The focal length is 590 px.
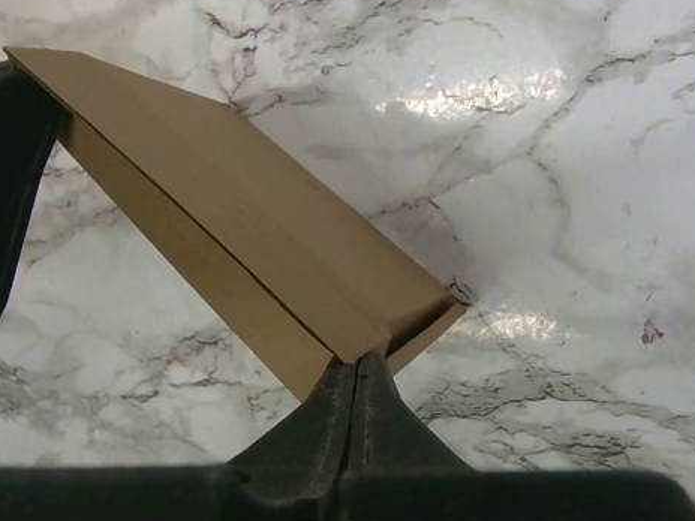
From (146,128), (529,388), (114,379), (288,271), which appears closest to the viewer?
(288,271)

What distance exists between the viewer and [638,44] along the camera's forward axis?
182mm

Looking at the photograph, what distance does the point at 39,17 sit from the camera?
30.4cm

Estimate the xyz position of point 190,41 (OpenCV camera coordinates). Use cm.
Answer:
(-6.7, -9.5, 26.3)

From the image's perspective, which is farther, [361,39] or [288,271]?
[361,39]

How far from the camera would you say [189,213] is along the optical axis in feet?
0.52

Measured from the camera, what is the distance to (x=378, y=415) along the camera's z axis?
10.1cm

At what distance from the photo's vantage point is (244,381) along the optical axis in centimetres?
28.5

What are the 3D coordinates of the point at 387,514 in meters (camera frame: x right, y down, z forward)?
(0.002, 0.014, 0.032)

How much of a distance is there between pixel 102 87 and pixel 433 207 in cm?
11.8

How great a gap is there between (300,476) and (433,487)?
46 millimetres

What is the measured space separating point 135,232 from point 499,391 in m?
0.19

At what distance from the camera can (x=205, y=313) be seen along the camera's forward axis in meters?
0.29

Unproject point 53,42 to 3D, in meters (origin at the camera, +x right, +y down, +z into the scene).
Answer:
(-0.144, -0.107, 0.303)

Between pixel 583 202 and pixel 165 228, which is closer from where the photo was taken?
pixel 165 228

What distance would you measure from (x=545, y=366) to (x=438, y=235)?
0.06 meters

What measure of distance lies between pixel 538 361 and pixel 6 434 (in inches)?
13.98

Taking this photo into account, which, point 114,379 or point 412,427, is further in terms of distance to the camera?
point 114,379

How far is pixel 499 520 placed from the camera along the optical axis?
31 mm

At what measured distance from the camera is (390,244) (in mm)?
228

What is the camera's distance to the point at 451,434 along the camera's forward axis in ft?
0.78

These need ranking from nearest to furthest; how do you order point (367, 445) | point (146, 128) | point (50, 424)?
point (367, 445), point (146, 128), point (50, 424)

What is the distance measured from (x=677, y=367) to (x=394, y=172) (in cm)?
12.3
